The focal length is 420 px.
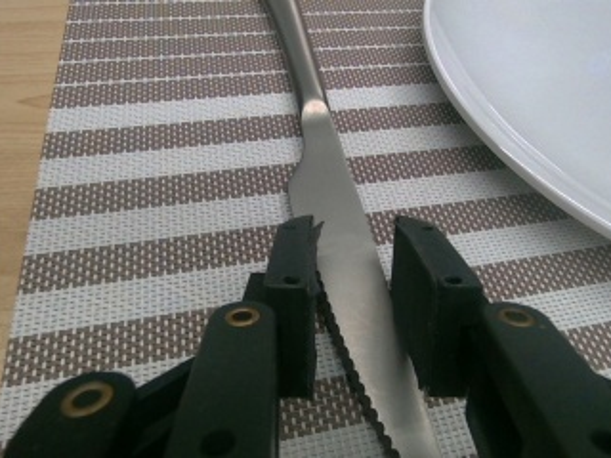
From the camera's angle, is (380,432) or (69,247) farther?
(69,247)

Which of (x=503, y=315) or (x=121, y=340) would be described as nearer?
(x=503, y=315)

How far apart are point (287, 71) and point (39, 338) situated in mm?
120

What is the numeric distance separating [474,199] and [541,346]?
79 millimetres

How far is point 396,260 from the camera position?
0.092 m

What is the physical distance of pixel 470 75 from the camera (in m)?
0.154

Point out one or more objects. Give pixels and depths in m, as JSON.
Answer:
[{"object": "steel knife", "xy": [340, 191], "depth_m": 0.122}]

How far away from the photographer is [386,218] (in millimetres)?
125

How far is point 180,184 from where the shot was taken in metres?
0.127

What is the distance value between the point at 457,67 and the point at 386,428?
11.6 cm

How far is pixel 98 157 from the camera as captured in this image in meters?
0.131

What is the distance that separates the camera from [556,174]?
0.118 m

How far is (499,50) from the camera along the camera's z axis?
169mm

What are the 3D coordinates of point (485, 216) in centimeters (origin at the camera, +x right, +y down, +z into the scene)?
(5.7, -0.4, 12.9)

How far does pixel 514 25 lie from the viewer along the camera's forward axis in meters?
0.179

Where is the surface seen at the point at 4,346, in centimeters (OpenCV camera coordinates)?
(-7.2, 2.8, 9.9)

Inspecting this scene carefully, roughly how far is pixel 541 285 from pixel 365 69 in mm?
102

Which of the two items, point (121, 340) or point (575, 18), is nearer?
point (121, 340)
